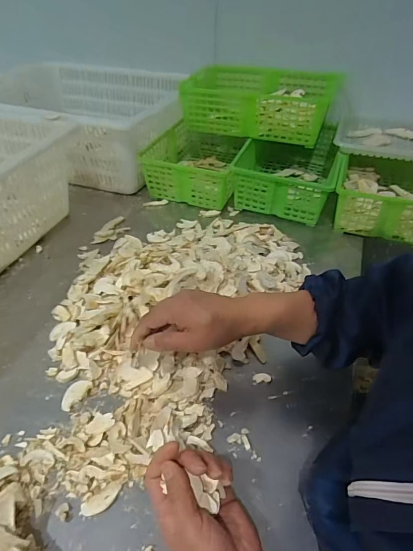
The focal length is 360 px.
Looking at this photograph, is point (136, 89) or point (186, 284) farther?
point (136, 89)

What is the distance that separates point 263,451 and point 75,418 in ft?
0.789

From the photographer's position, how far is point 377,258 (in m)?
1.092

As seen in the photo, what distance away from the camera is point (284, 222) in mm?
774

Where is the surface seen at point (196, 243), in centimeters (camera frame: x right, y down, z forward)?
(-2.0, -6.3, 70.7)

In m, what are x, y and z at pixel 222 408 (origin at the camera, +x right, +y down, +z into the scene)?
(0.021, 0.174, 0.467)

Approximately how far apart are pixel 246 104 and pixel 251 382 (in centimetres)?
61.2

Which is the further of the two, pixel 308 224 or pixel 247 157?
pixel 247 157

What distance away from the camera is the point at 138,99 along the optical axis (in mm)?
1068

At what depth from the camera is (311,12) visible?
67.0 centimetres

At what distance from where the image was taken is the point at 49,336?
55.4cm

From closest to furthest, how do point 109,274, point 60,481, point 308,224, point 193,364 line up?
point 60,481, point 193,364, point 109,274, point 308,224

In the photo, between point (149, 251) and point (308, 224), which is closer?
point (149, 251)

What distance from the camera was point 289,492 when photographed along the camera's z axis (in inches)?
15.76

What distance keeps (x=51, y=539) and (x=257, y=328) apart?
12.02 inches

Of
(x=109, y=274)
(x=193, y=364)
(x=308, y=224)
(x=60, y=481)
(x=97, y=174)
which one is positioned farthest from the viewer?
(x=97, y=174)

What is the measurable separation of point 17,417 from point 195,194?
0.542m

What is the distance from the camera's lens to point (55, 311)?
0.587 meters

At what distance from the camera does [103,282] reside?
623 millimetres

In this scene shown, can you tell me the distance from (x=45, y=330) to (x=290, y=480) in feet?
1.350

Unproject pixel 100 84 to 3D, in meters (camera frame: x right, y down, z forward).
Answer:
(-0.329, -0.591, 1.105)

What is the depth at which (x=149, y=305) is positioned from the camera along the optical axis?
549 mm

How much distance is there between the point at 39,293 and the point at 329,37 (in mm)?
809
